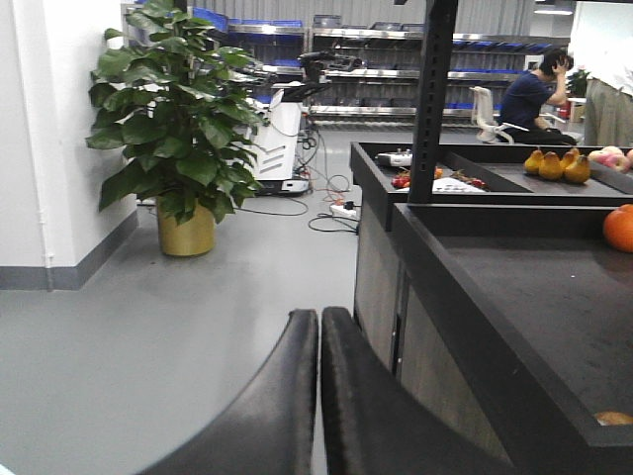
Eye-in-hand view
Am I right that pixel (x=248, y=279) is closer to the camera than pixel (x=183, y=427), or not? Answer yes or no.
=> No.
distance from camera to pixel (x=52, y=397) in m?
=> It's 1.55 m away.
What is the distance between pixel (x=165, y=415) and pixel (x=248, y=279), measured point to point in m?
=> Somewhere around 0.99 m.
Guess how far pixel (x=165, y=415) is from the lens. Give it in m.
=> Around 1.50 m.
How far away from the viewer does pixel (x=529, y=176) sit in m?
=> The depth is 1.67 m.
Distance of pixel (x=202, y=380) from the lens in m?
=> The depth is 1.67 m.
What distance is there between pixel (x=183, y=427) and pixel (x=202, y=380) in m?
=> Around 0.22 m, point to point.
